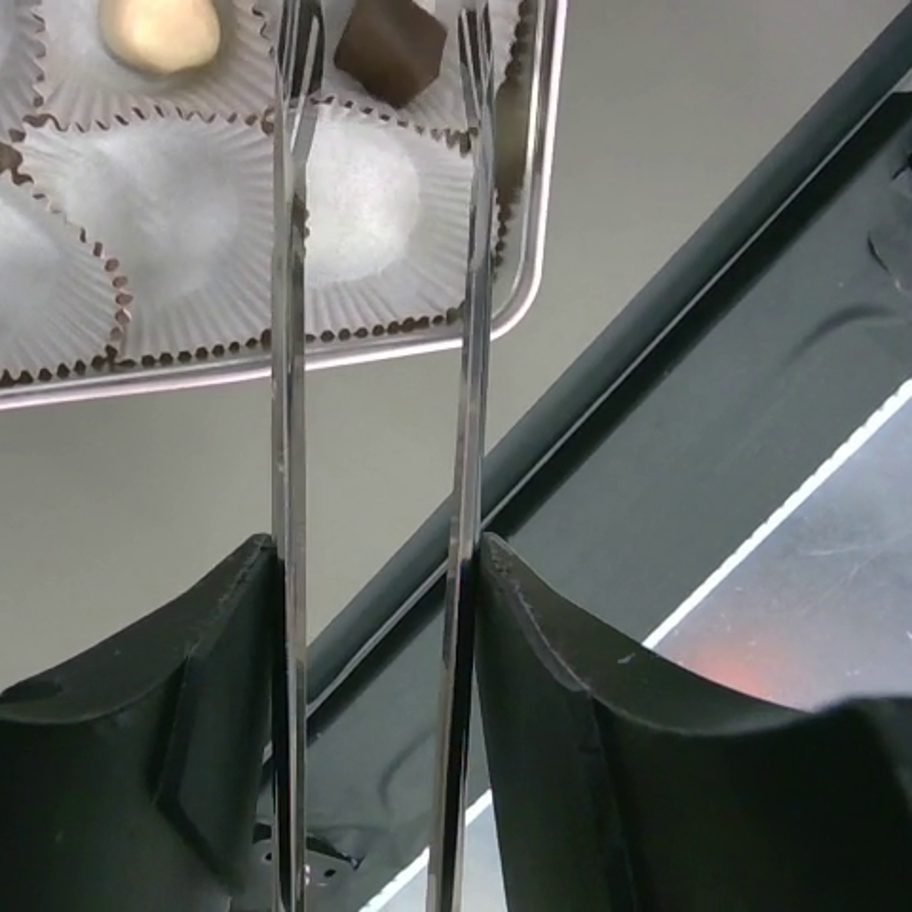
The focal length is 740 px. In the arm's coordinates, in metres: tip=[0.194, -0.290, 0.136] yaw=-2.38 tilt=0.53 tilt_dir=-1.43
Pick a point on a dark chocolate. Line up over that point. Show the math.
Dark chocolate: pixel (388, 48)
Going straight down, the gripper lands at: (262, 365)
Offset right in the image ≈ 0.035 m
Offset up in the image ≈ 0.095 m
Image right, in the arm's axes = (cos(yaw), sin(yaw)) = (cos(-2.38), sin(-2.38)) = (-0.724, -0.690)
Image up, in the arm's axes = (-sin(yaw), cos(yaw)) = (0.690, -0.724)
Move = offset right * image right + offset up * image up = 0.035 * (-0.724, -0.690) + 0.095 * (0.690, -0.724) = (0.040, -0.093) m
Goal = tip + move = (0.194, -0.290) + (0.040, -0.093) = (0.234, -0.383) m
Length of the move = sqrt(0.040^2 + (-0.093)^2) = 0.101 m
Already lined up (within 0.02 m)? 0.101 >= 0.02, so no
